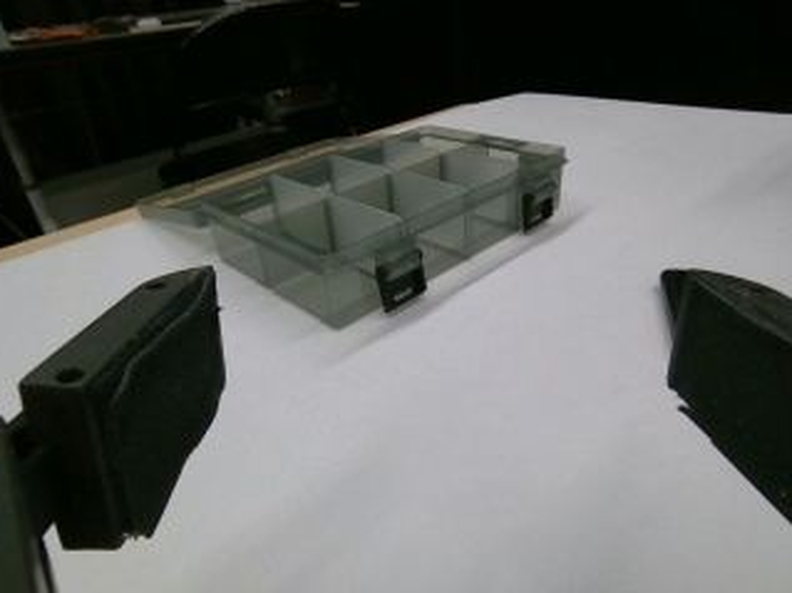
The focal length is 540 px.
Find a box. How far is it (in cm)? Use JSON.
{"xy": [348, 217], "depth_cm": 29.5}
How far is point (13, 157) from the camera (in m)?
1.31
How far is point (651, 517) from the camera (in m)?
0.16
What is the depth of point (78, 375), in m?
0.07
